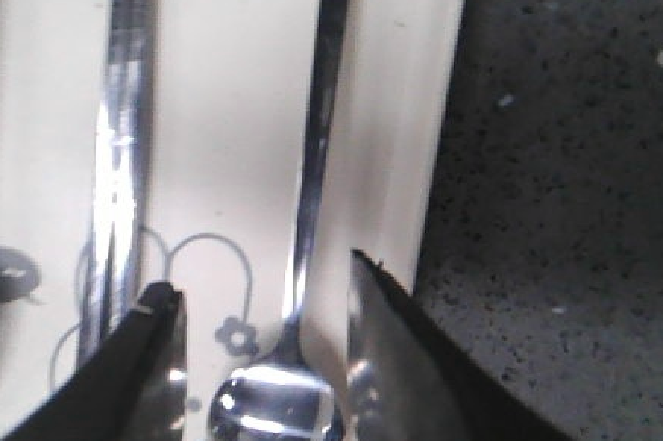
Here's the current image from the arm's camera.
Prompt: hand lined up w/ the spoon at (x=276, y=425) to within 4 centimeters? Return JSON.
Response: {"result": false}

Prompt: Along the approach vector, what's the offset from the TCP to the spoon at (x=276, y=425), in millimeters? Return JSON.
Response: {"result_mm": 60}

